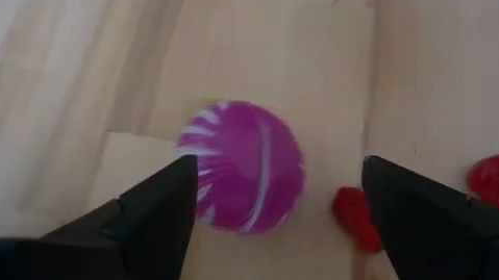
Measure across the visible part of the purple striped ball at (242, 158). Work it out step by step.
Physical size: about 5.4 cm
Edges: (225, 102), (264, 231)
Size in the image = sqrt((264 - 225)^2 + (231 - 102)^2) = 135 px
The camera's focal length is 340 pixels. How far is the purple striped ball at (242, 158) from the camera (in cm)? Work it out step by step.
Depth = focal length * physical size / size in the image = 340 * 5.4 / 135 = 13.6 cm
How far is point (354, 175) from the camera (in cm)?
16.0
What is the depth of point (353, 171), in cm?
16.1
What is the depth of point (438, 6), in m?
0.18
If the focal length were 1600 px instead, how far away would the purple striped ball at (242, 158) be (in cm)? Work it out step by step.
Depth = focal length * physical size / size in the image = 1600 * 5.4 / 135 = 64.0 cm
